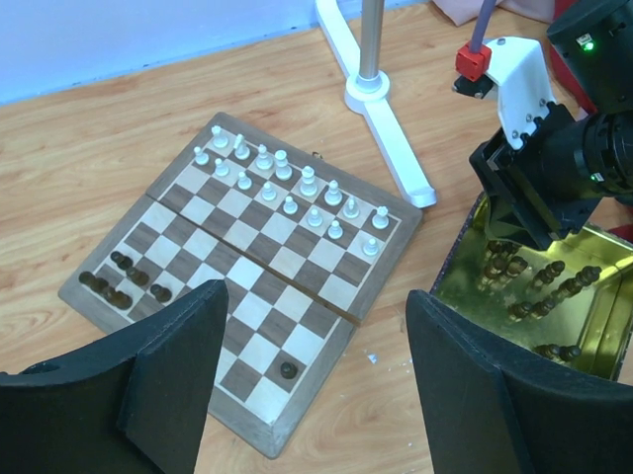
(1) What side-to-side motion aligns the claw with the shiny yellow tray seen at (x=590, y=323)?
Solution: 279 mm to the right
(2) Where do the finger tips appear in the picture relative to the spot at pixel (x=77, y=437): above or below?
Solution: above
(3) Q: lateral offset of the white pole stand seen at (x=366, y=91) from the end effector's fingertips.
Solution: 55 mm to the right
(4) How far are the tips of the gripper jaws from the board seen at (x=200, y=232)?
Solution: 348 mm
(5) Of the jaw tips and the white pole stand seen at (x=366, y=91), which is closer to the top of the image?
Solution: the white pole stand seen at (x=366, y=91)
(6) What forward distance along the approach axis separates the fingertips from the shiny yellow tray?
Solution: 138 mm
